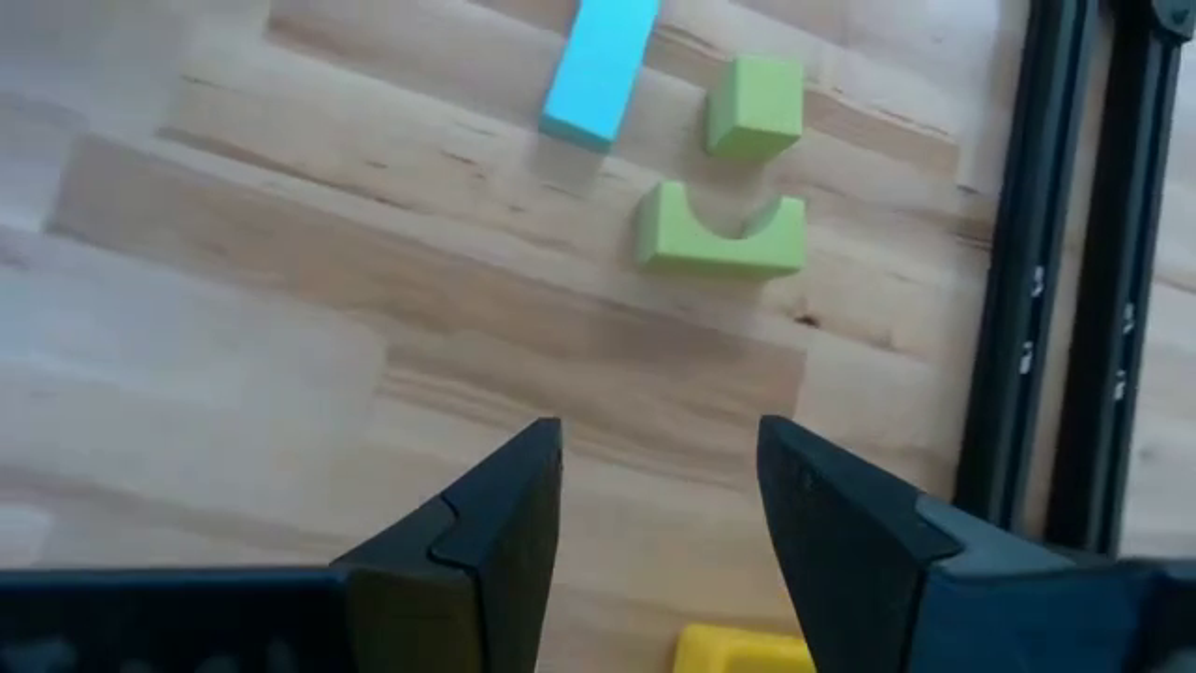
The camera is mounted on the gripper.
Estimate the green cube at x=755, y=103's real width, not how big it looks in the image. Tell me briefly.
Maybe 0.040 meters.
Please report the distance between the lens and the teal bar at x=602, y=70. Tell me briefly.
Estimated at 0.240 meters.
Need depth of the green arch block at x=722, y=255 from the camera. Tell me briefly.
It's roughly 0.233 meters from the lens.
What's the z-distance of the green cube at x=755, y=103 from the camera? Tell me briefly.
0.239 meters, roughly.
